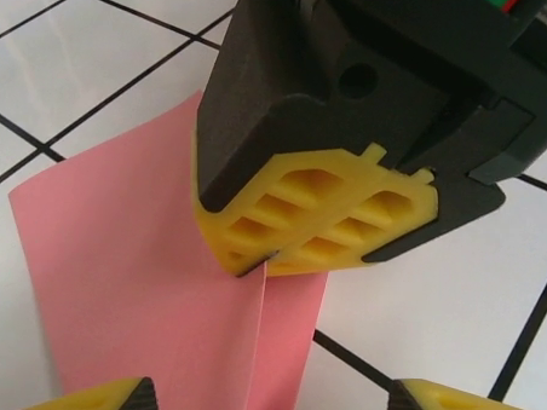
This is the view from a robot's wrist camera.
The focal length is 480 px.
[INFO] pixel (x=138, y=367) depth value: 14.7 cm
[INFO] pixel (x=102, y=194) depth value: 19.3 cm
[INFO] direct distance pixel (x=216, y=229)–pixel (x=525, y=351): 10.4 cm
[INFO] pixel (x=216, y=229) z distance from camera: 10.7 cm
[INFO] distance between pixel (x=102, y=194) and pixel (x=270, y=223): 11.3 cm
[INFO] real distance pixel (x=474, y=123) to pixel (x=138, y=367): 12.0 cm
